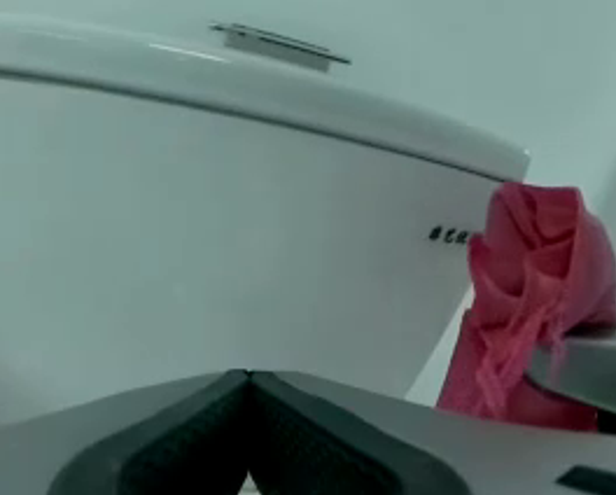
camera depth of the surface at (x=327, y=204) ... 0.19 m
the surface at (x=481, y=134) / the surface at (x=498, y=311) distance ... 0.10 m
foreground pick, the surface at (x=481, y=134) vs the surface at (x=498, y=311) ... the surface at (x=498, y=311)
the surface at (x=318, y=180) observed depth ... 0.18 m
